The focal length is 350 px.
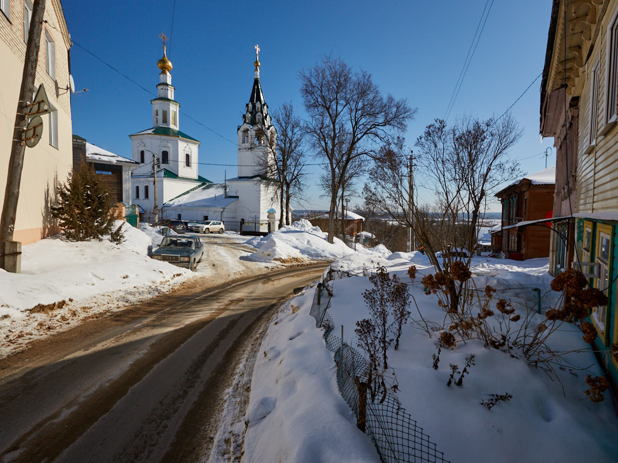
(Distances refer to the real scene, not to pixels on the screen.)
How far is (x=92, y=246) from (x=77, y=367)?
370 inches

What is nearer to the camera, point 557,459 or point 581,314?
point 557,459

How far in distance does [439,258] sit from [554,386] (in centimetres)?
1316

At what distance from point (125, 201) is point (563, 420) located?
2993cm

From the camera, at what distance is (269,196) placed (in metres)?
49.6

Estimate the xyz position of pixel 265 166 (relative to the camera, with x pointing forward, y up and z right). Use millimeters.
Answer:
(32385, 6060, -4092)

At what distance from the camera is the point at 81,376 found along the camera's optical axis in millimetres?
5054

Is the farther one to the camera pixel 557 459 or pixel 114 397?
pixel 114 397

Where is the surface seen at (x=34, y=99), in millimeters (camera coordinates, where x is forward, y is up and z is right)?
(12014, 4646, -9640)

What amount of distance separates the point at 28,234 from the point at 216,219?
3534cm

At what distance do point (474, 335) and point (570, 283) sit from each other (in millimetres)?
1862

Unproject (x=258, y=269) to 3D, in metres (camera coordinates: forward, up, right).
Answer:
(16.55, -1.81, -2.45)

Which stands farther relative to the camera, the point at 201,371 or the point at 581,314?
the point at 201,371

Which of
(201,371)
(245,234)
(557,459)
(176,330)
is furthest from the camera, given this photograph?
(245,234)

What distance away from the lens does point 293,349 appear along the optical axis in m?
5.62

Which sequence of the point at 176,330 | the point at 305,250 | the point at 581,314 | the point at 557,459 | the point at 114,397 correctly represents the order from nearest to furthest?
the point at 557,459, the point at 581,314, the point at 114,397, the point at 176,330, the point at 305,250

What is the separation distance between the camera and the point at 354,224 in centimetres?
5184

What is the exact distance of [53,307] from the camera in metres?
8.00

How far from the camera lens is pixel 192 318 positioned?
27.4 feet

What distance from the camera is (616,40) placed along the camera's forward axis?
503 centimetres

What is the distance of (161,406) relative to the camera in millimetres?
4410

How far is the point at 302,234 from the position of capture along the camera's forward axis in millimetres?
25355

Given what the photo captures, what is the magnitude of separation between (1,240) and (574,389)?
484 inches
